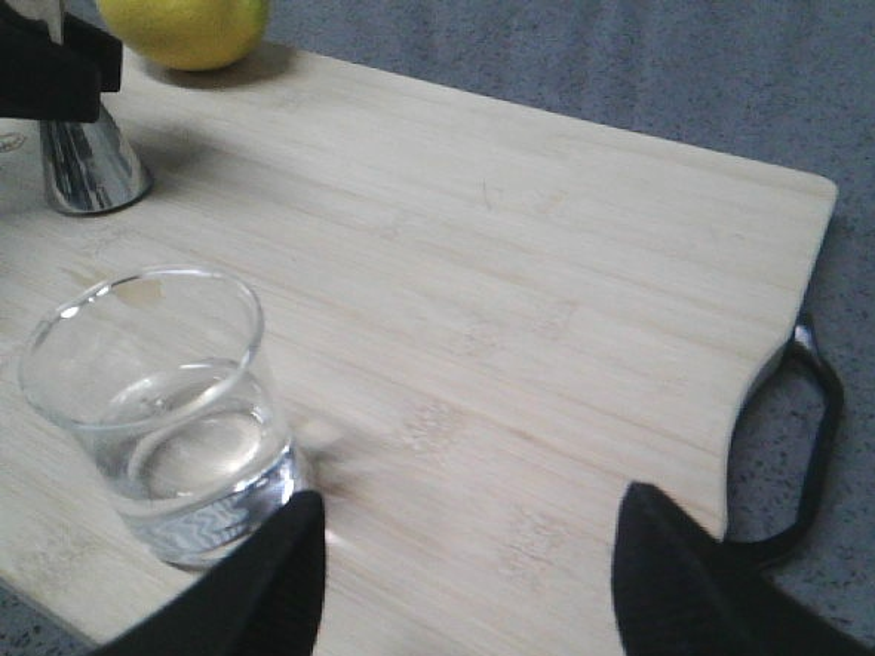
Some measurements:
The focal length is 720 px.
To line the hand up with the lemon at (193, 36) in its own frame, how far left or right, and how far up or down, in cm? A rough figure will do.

Left 13 cm and up 8 cm

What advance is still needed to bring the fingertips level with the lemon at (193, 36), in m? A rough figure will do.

0.27 m

